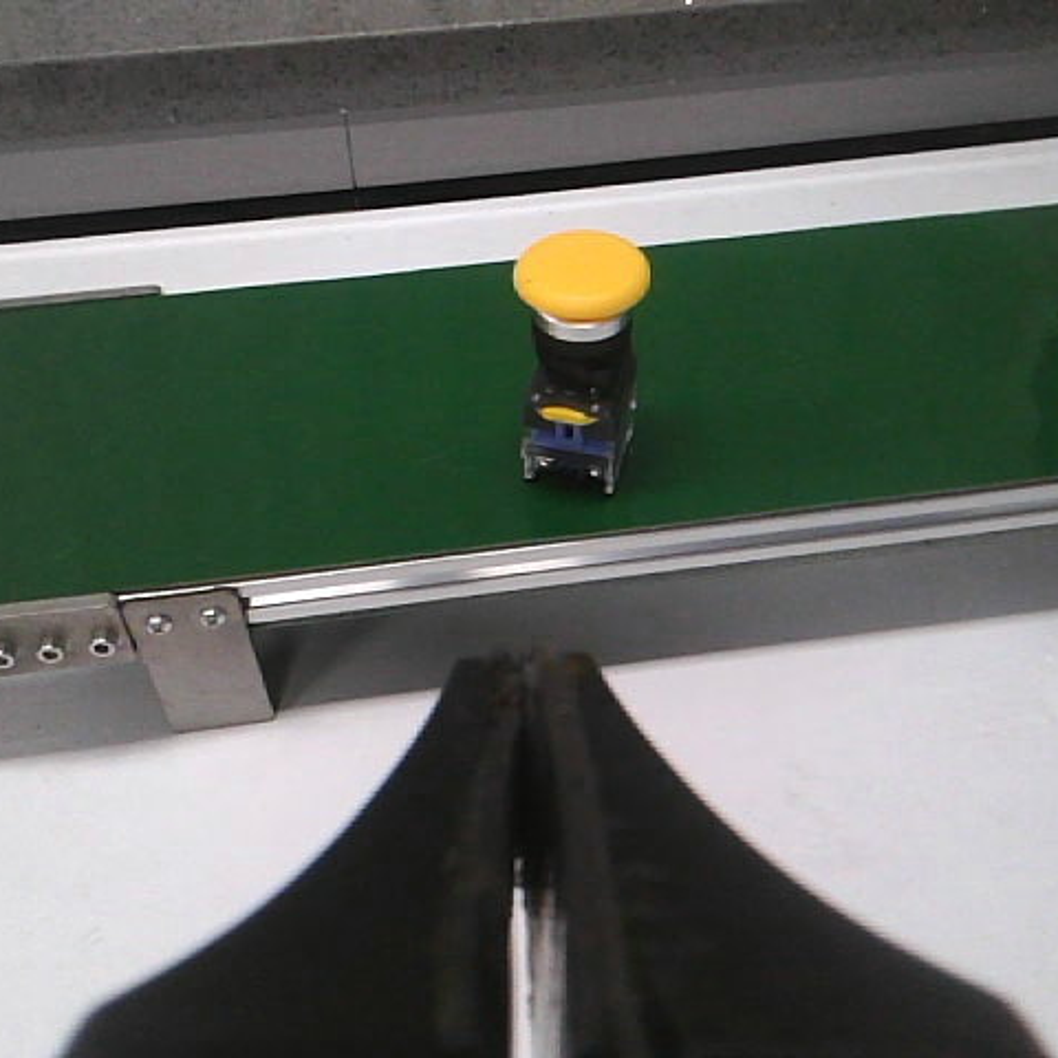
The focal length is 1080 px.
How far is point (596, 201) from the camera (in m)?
0.586
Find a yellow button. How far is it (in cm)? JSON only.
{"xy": [580, 276], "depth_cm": 30.1}
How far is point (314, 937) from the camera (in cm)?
6.6
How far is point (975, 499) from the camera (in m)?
0.340
